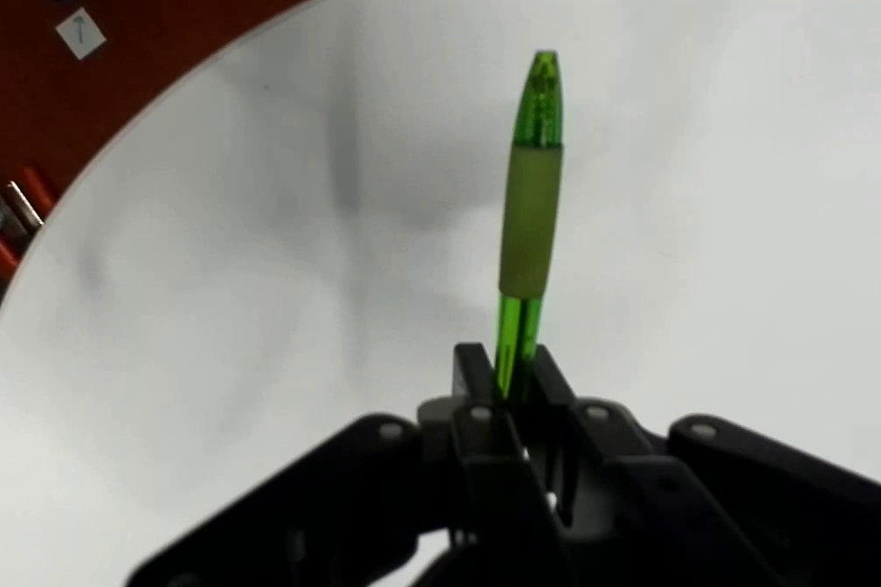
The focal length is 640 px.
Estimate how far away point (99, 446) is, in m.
0.305
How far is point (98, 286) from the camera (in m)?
0.275
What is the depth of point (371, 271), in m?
0.273
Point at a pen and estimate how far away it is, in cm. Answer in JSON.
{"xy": [535, 149], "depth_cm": 12.0}
